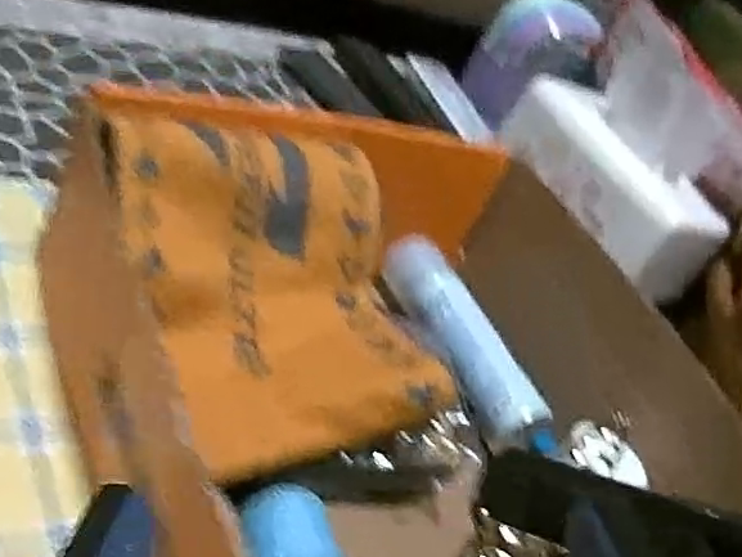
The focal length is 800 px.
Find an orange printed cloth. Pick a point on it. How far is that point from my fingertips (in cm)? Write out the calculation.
Where the fingertips would meet: pixel (355, 506), depth ≈ 13.1 cm
Orange printed cloth: pixel (252, 236), depth ≈ 30.2 cm
Forward = object depth - fingertip depth = 30.2 - 13.1 = 17.1 cm
Right of the fingertips ≈ -3.9 cm
Down from the fingertips ≈ -5.9 cm
Total distance = sqrt(forward^2 + right^2 + down^2) = sqrt(17.1^2 + (-3.9)^2 + (-5.9)^2) = 18.5 cm
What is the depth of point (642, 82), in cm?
53.5
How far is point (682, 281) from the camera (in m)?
0.555
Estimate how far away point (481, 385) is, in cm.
36.4
